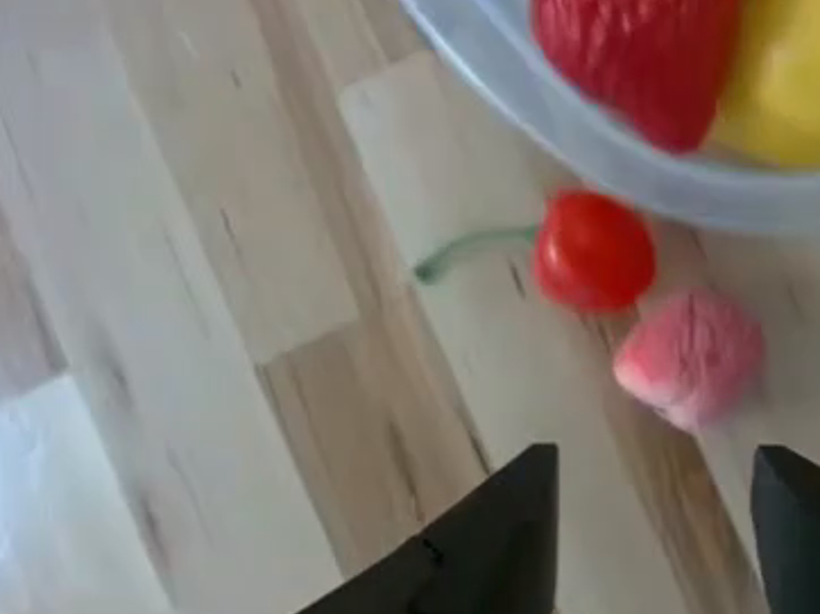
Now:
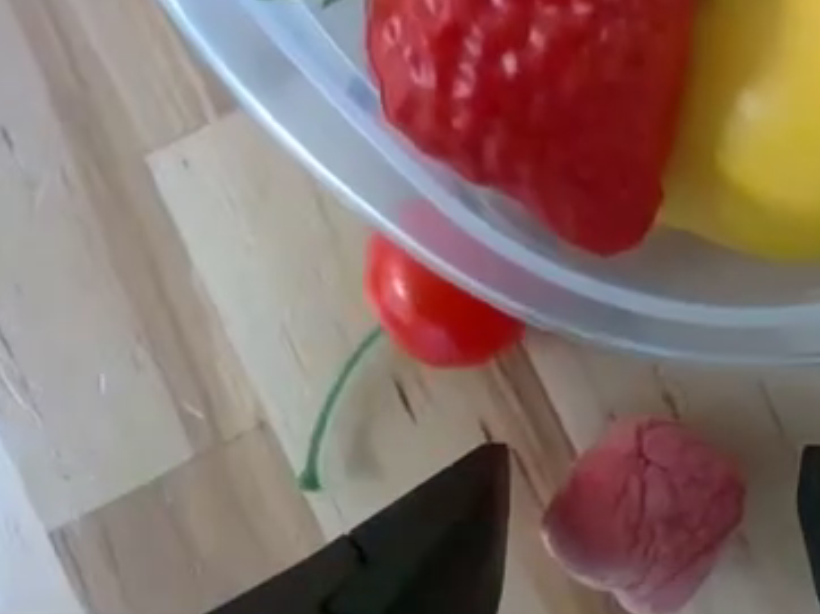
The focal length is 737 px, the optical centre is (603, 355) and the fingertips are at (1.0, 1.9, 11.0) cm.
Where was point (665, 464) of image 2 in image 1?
[708, 318]
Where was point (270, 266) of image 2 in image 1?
[423, 176]
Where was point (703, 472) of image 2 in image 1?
[735, 326]
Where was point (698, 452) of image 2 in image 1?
[731, 305]
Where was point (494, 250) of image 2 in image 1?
[611, 140]
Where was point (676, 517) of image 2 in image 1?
[714, 354]
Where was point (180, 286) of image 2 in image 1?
[353, 189]
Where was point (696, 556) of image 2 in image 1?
[727, 382]
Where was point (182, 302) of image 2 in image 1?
[355, 200]
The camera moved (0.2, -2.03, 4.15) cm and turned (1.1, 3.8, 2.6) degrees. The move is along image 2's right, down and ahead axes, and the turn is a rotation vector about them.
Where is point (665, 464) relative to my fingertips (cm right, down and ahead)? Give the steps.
Match in image 1: (708, 318)
Lens distortion: small
With the camera's turn undone = (708, 318) rotated by (-1.1, -3.8, -2.6) degrees = (657, 329)
Disparity in y = 329 − 464 = -135 px
Pixels from centre = 329 − 355 = -26 px
Depth = (focal length × move down − pixels from centre × move ahead) ÷ disparity = (737 × (-2.03) − (-26) × 4.15) ÷ (-135) = (-1496.11 − (-107.9)) ÷ (-135) = -1388.21 ÷ (-135) = 10.3 cm
Right of the camera = (x − centre x) × depth ÷ focal length = (665 − 603) × 10.3 ÷ 737 = 0.9 cm
Down from the camera = (y − centre y) × depth ÷ focal length = (464 − 355) × 10.3 ÷ 737 = 1.5 cm
From the fingertips = (right, down, depth) − fingertips = (0.9, 1.5, 10.3) − (1.0, 1.9, 11.0) = (-0.1, -0.4, -0.7) cm
Between the fingers? yes
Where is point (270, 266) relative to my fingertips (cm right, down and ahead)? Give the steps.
Match in image 1: (423, 176)
Lens distortion: small
With the camera's turn undone = (423, 176) rotated by (-1.1, -3.8, -2.6) degrees = (363, 197)
Disparity in x = 363 − 270 = 93 px
Pixels from centre = 363 − 603 = -240 px
Depth = (focal length × move right − pixels from centre × move ahead) ÷ disparity = (737 × 0.2 − (-240) × 4.15) ÷ 93 = (147.4 − (-996)) ÷ 93 = 1143.4 ÷ 93 = 12.3 cm
Right of the camera = (x − centre x) × depth ÷ focal length = (270 − 603) × 12.3 ÷ 737 = -5.6 cm
Down from the camera = (y − centre y) × depth ÷ focal length = (266 − 355) × 12.3 ÷ 737 = -1.5 cm
From the fingertips = (right, down, depth) − fingertips = (-5.6, -1.5, 12.3) − (1.0, 1.9, 11.0) = (-6.6, -3.4, 1.3) cm
Between the fingers? no
